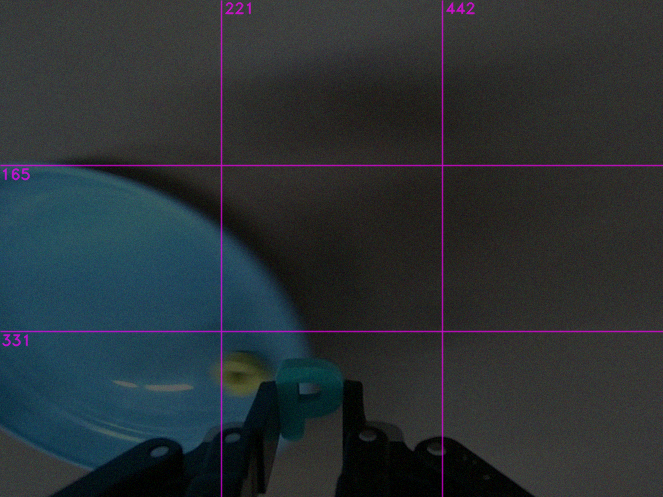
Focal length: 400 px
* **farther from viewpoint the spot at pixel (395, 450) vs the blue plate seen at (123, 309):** the blue plate seen at (123, 309)
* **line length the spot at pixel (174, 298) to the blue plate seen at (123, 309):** 1.2 inches
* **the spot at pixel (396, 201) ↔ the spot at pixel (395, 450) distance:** 3.9 inches
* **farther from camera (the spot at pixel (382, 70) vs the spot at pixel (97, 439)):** the spot at pixel (97, 439)
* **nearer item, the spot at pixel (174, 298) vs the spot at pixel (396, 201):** the spot at pixel (396, 201)
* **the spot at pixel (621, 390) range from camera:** 8.4 inches
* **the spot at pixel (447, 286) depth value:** 7.5 inches
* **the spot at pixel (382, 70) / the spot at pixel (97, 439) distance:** 10.3 inches
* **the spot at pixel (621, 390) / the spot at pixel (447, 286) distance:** 4.6 inches
